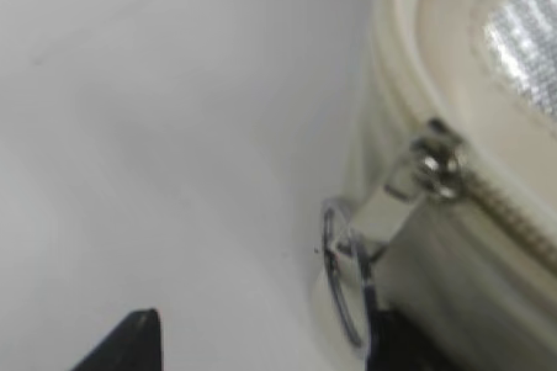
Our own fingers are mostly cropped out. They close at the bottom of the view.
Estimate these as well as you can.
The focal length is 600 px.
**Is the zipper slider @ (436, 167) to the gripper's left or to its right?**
right

